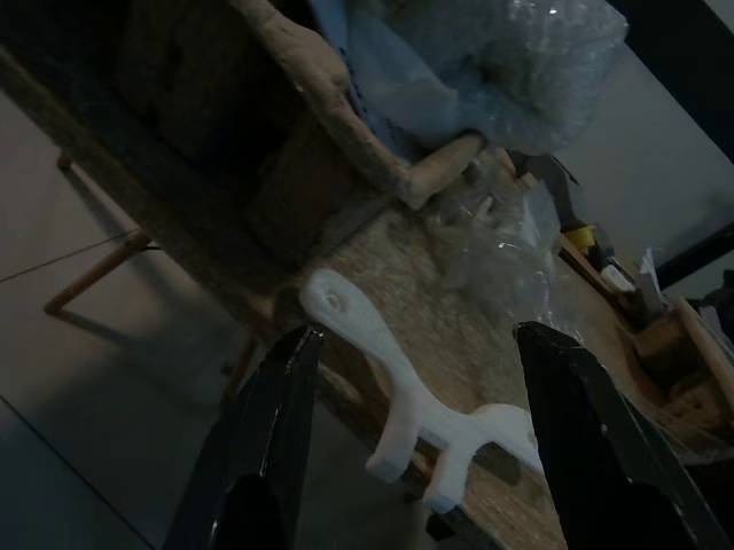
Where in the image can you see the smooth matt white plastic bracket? (x=404, y=391)
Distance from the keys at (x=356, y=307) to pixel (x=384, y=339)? Not in this picture
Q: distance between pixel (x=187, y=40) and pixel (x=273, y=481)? 15.0 cm
